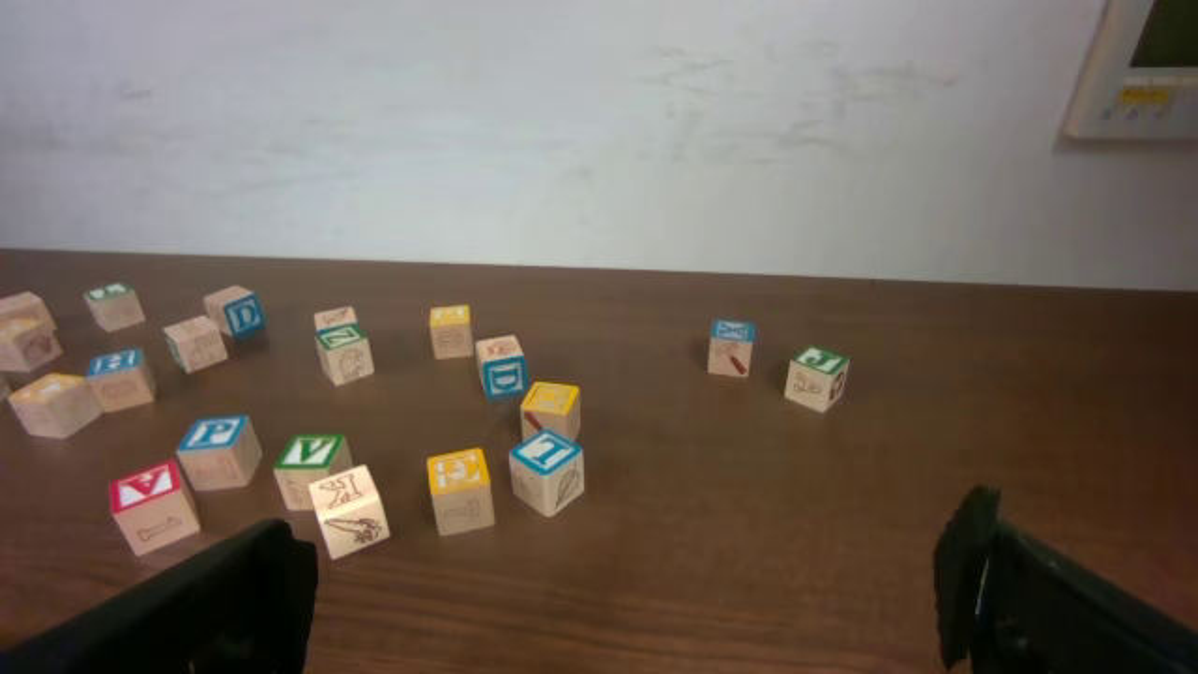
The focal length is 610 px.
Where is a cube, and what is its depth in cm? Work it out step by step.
Position in the image: (459, 476)
Endpoints: (453, 454), (468, 531)
Size in the image = sqrt((468 - 453)^2 + (531 - 454)^2) = 78 px
Real size ≈ 4.1 cm
Distance = focal length * real size / size in the image = 610 * 4.1 / 78 = 32.1 cm
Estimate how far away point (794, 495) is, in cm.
34.3
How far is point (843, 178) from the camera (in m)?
0.571
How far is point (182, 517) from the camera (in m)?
0.321
